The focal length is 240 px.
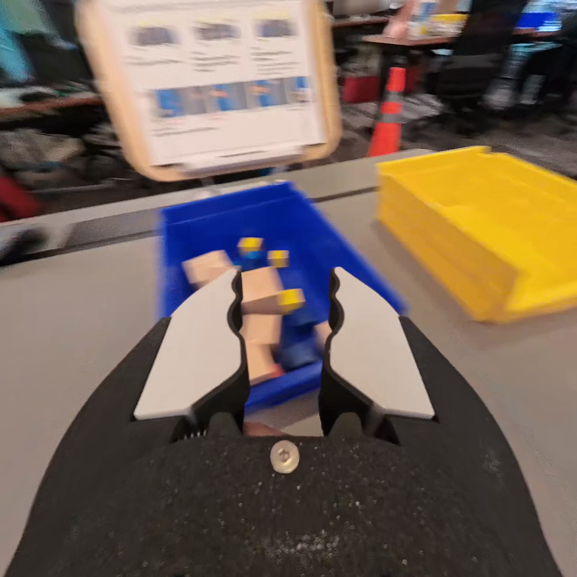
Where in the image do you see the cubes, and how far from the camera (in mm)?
[262, 299], 296 mm

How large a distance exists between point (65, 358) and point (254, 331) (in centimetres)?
25.5

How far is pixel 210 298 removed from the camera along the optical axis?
0.331ft

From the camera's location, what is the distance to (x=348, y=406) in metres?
0.07

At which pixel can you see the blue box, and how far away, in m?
[328, 249], 0.320 m

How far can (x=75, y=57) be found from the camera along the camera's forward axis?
207.4cm

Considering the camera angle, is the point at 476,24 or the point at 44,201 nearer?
the point at 476,24

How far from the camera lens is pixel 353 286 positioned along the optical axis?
109 millimetres

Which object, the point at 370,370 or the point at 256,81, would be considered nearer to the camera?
the point at 370,370

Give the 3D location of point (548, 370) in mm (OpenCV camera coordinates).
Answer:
(290, 91, 270)

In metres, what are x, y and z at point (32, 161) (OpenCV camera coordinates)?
(-2.867, -1.427, 2.715)

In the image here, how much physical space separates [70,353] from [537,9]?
176.95 inches

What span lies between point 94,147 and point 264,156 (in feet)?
9.57

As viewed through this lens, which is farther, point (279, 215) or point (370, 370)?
point (279, 215)

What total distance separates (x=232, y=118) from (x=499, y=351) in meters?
0.49

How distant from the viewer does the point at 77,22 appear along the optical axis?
1.19 meters

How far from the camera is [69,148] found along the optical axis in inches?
117.22

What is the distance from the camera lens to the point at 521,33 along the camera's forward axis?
2065 millimetres

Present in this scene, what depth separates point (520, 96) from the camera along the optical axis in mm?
2703
